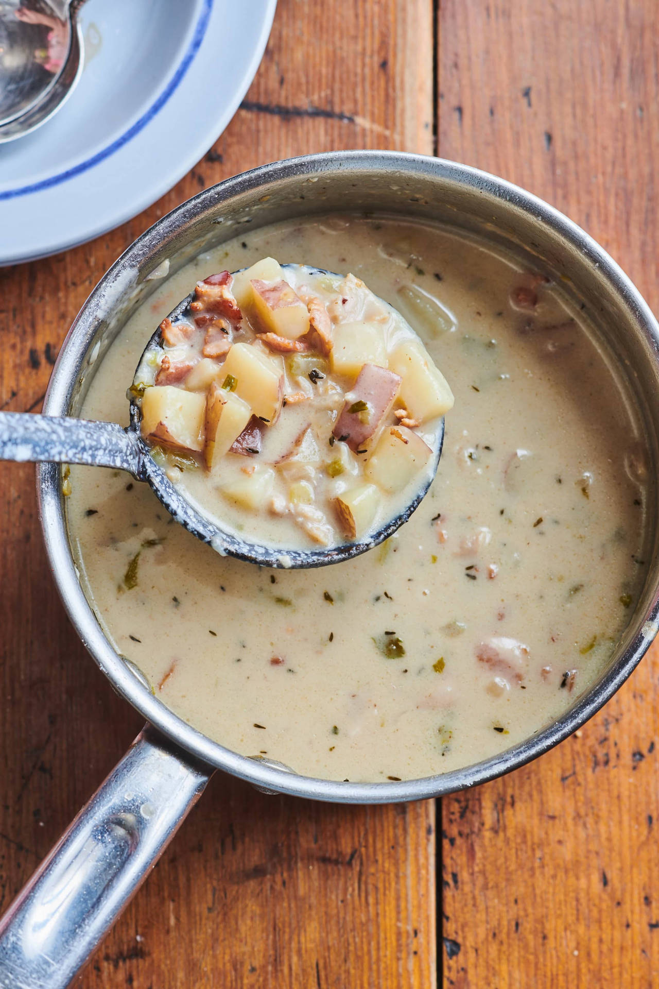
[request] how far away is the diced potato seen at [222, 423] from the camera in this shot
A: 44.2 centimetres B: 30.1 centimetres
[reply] B
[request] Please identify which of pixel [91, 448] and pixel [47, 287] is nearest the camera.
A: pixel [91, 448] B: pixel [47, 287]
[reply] A
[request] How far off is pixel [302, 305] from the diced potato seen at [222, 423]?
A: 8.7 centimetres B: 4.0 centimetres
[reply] B
